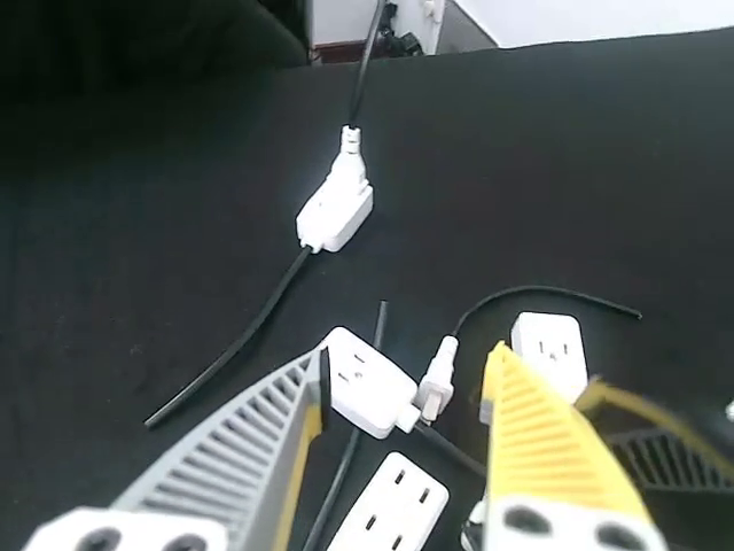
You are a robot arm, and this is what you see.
Planning a pinch grasp on the loose white plug: how wide is it, in millimetres? No need to be exact.

13 millimeters

Depth to the white outlet, please. (Unit: millimetres) No need to be exact.

235 millimeters

What is the direct line distance between the loose white plug @ column 436, row 379 and the white outlet @ column 366, row 386, in millimetres? No need to be exact.

33 millimeters

